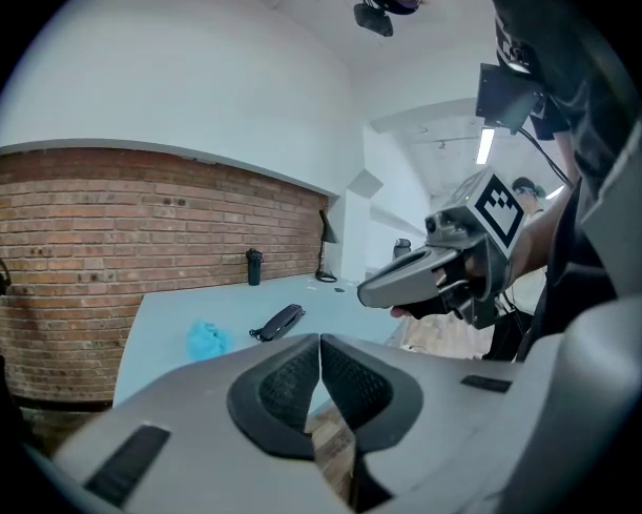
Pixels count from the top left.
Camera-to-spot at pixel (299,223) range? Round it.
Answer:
Close to 113 centimeters.
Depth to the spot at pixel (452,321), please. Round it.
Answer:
Looks like 191 centimeters.
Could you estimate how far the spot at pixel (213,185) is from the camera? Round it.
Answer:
Roughly 69 centimeters from the viewpoint.
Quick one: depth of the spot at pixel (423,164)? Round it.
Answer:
It's roughly 313 centimeters from the lens.
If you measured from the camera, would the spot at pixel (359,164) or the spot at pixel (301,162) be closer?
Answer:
Pretty sure it's the spot at pixel (301,162).
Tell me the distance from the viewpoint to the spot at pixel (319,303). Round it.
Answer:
Roughly 71 centimeters.
